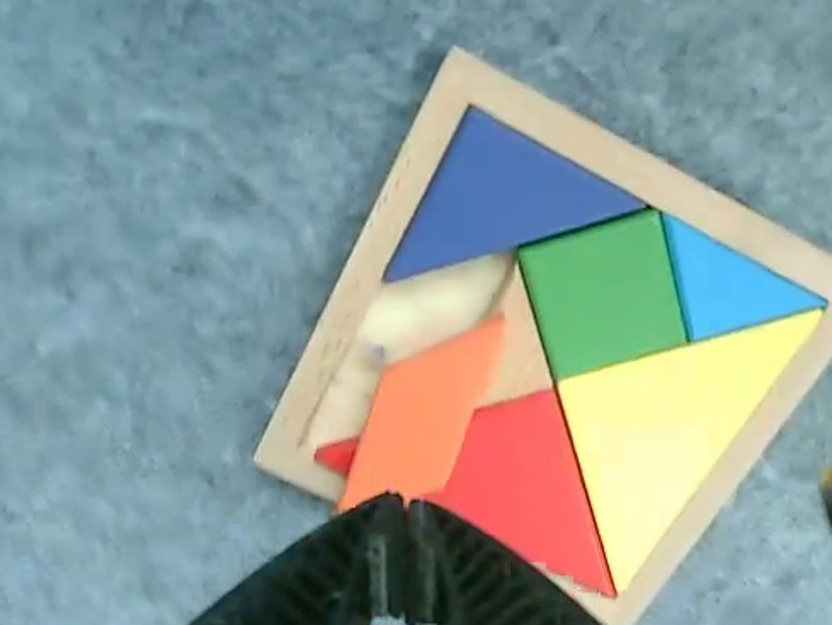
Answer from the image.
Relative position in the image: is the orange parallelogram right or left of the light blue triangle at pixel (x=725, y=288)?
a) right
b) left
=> b
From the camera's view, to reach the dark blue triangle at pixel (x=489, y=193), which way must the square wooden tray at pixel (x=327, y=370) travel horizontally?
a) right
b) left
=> a
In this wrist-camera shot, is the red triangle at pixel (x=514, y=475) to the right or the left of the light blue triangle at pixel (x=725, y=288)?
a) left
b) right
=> a
